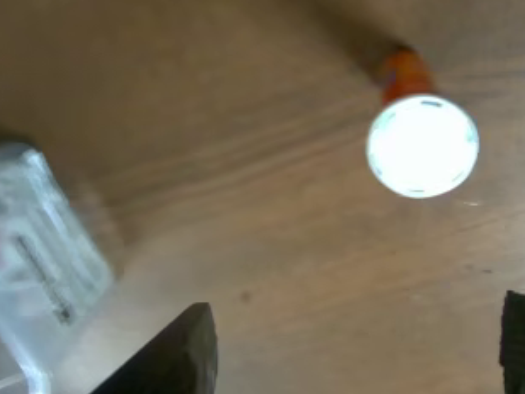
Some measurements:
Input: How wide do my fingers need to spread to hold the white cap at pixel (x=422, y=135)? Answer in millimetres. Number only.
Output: 35
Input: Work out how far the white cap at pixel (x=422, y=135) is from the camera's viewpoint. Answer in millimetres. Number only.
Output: 177
